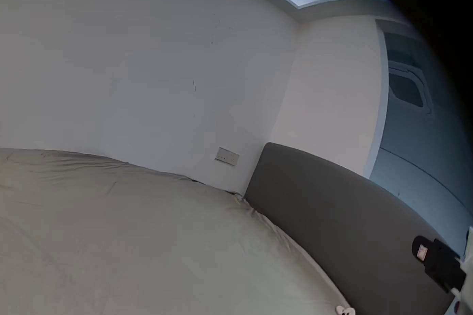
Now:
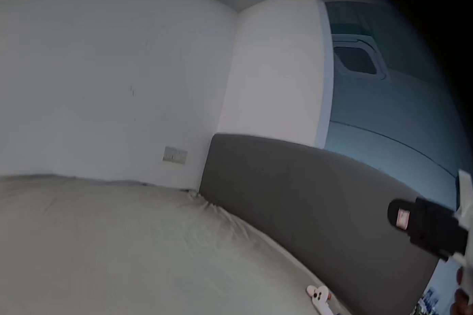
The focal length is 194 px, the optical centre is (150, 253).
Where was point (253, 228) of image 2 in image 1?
[293, 242]
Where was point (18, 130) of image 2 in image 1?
[75, 107]
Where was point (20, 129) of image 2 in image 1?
[77, 107]
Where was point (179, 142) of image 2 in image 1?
[233, 145]
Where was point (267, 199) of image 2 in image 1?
[311, 217]
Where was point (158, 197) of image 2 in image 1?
[209, 196]
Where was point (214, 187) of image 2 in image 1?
[259, 196]
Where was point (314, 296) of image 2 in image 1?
out of view
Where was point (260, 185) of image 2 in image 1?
[306, 203]
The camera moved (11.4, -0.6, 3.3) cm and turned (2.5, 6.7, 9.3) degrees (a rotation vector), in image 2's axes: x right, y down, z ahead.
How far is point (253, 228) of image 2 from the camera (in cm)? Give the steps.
Same point in image 1: (293, 242)
Lens distortion: too large to triangulate
Depth ≈ 92.3 cm
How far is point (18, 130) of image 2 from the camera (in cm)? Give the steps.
Same point in image 1: (75, 107)
Lens distortion: too large to triangulate
Depth ≈ 89.1 cm
